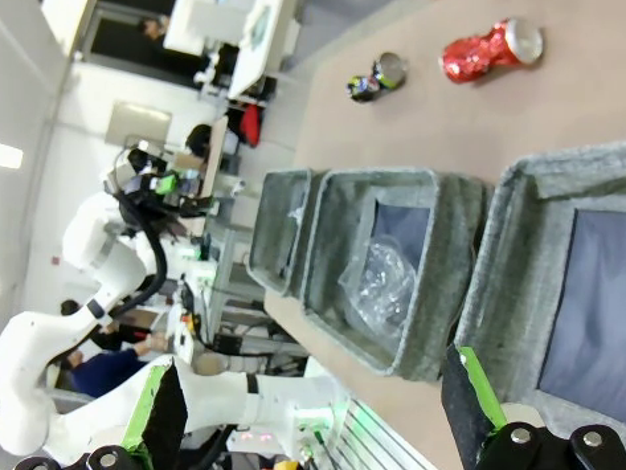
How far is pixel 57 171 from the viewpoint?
5.37 m

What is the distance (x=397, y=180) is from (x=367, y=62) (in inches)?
13.88

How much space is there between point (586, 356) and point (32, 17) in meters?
4.42

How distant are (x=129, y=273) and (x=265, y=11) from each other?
1474 millimetres

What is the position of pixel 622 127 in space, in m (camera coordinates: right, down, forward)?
(0.262, -0.091, 0.346)

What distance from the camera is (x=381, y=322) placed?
1.878ft

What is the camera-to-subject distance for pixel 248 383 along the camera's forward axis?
37.94 inches

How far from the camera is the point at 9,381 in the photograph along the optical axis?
29.33 inches

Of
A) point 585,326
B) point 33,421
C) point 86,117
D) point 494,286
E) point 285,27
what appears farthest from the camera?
point 86,117

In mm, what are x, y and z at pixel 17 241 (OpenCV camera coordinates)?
(-3198, 63, 4605)

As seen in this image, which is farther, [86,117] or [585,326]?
[86,117]

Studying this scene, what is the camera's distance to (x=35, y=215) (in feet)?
17.42

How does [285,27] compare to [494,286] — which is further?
[285,27]

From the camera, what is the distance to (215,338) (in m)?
2.52

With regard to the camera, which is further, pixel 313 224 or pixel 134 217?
pixel 134 217

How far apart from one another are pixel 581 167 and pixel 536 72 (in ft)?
0.62

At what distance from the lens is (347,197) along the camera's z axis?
0.72 meters

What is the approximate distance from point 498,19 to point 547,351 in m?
0.39

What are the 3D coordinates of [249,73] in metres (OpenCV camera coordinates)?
(-0.268, -0.689, 1.984)

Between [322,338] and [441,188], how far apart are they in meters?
0.43

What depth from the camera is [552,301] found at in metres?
0.38

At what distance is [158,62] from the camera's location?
5728 mm

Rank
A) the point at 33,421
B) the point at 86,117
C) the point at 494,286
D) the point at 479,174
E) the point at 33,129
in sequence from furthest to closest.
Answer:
the point at 86,117
the point at 33,129
the point at 33,421
the point at 479,174
the point at 494,286
